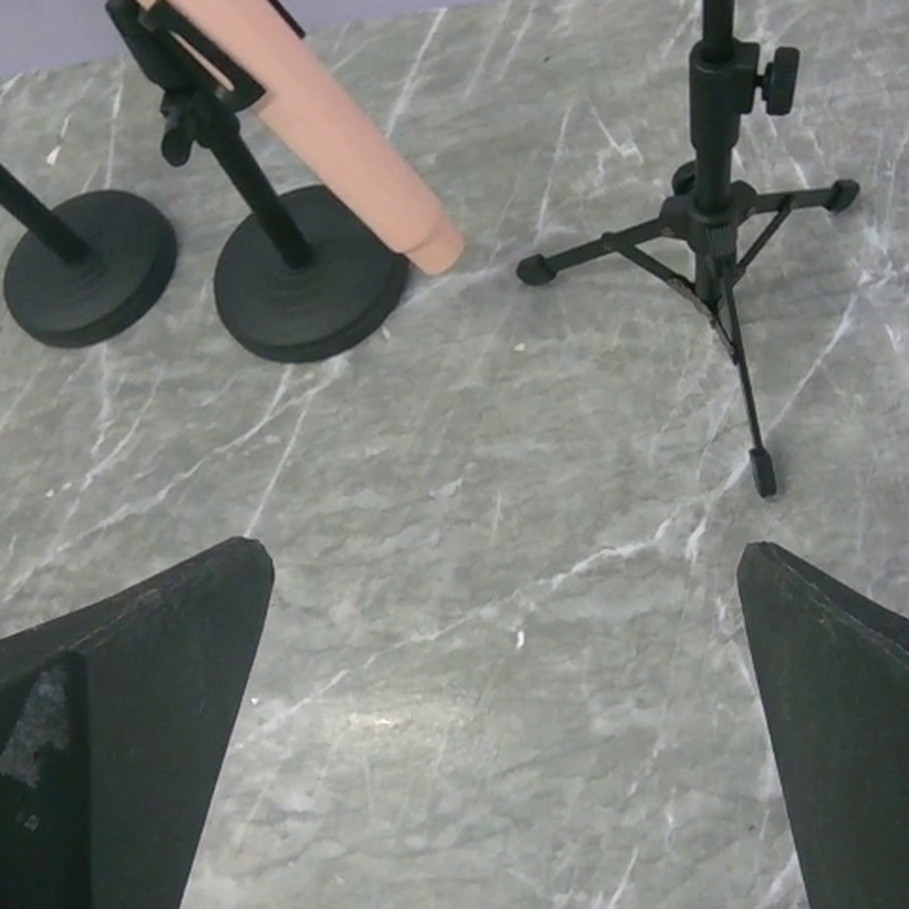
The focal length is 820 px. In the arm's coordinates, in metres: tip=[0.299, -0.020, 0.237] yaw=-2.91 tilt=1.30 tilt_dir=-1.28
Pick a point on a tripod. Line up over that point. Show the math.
Tripod: pixel (714, 205)
Going straight down, the gripper lands at: (618, 712)
Error right in the image ≈ 0.056 m
Error up in the image ≈ 0.188 m
Image right, in the arm's axes = (cos(yaw), sin(yaw)) = (cos(-2.91), sin(-2.91)) = (-0.973, -0.230)
Image up, in the arm's axes = (-sin(yaw), cos(yaw)) = (0.230, -0.973)
Move = error right × image right + error up × image up = 0.056 × (-0.973, -0.230) + 0.188 × (0.230, -0.973) = (-0.011, -0.196) m
Target = tip + move = (0.299, -0.020) + (-0.011, -0.196) = (0.288, -0.216) m
Distance to move = √((-0.011)² + (-0.196)²) = 0.196 m
Already lined up (within 0.02 m)? 0.196 ≥ 0.02, so no
